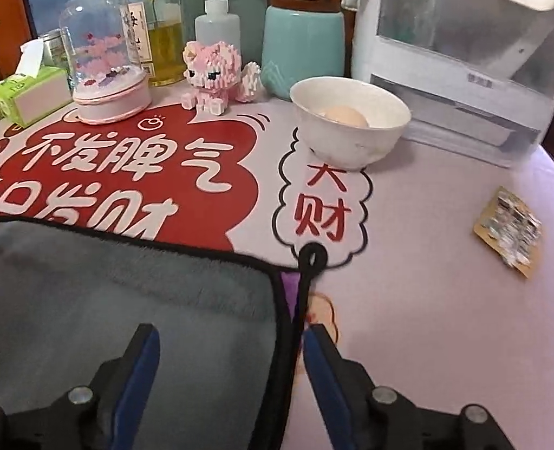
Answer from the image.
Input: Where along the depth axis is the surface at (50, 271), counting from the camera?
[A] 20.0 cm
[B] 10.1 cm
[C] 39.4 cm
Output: [A]
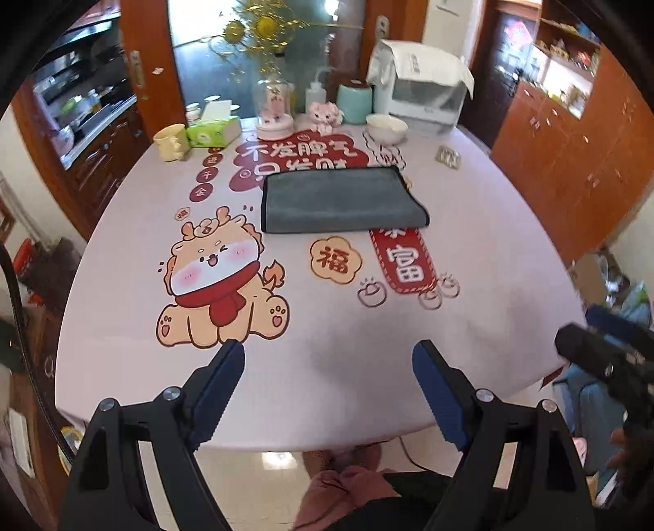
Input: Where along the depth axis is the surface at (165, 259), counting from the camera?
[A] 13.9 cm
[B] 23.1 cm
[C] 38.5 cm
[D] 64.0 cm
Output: [C]
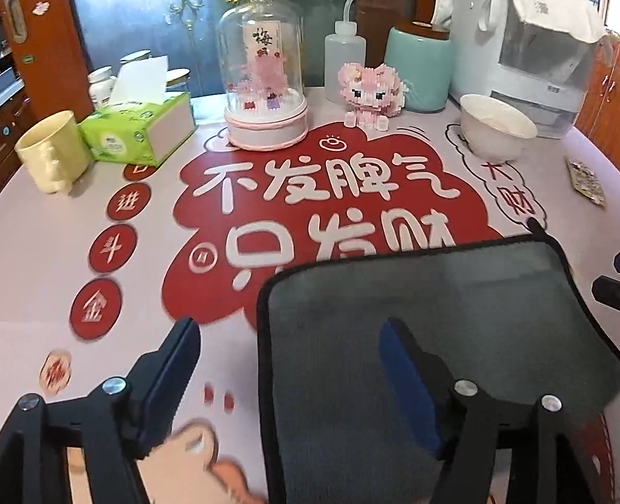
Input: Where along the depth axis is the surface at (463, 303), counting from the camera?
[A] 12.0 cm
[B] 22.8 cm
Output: [B]
